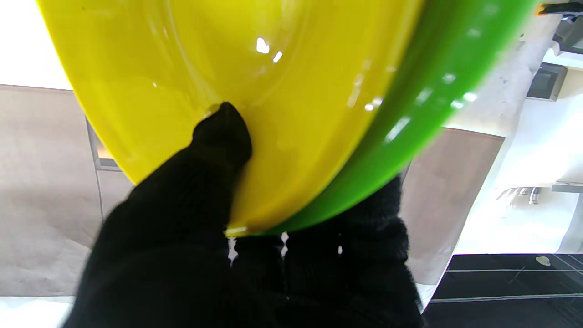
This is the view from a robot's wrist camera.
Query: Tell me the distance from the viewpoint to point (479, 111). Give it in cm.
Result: 52.6 centimetres.
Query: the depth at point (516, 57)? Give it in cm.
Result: 49.2 centimetres.
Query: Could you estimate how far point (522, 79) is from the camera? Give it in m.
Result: 0.501 metres.
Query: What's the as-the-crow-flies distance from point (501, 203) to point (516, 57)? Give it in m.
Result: 1.360 metres.
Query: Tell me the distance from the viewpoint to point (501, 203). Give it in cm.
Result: 146.4 centimetres.
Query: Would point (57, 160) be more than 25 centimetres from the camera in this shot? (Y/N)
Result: Y.
